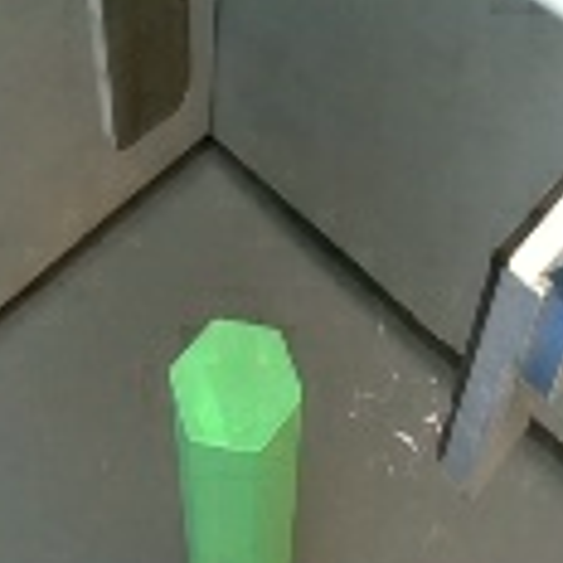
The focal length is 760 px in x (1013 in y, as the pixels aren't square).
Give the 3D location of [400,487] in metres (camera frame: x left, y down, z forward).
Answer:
(-0.052, 0.068, 0.329)

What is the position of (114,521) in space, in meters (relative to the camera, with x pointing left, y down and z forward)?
(0.071, 0.077, 0.314)

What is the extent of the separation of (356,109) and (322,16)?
3.6 centimetres

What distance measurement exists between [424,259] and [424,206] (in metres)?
0.019

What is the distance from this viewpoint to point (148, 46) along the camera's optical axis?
0.457 ft

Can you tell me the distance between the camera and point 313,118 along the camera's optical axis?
0.393m

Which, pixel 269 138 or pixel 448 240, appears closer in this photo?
pixel 448 240

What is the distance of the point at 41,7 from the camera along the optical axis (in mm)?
384

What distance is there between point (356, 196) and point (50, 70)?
0.159 meters

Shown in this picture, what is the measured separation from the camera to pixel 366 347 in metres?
0.371

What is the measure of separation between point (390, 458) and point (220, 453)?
0.137 meters

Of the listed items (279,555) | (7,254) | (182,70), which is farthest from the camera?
(7,254)

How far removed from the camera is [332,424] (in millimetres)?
346

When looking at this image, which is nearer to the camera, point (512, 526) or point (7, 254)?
point (512, 526)

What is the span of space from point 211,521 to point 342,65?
7.78 inches

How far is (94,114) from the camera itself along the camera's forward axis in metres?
0.400

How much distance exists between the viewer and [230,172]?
1.427ft

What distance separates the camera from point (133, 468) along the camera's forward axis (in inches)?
12.96

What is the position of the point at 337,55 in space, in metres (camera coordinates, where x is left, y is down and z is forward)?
(-0.026, -0.080, 0.376)

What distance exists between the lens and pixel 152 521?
0.315 metres

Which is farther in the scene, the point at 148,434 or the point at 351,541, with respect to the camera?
the point at 148,434

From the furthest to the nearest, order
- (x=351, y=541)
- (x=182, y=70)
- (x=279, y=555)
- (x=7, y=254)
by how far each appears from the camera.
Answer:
(x=7, y=254) → (x=351, y=541) → (x=279, y=555) → (x=182, y=70)

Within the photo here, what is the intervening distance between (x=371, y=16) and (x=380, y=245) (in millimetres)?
79
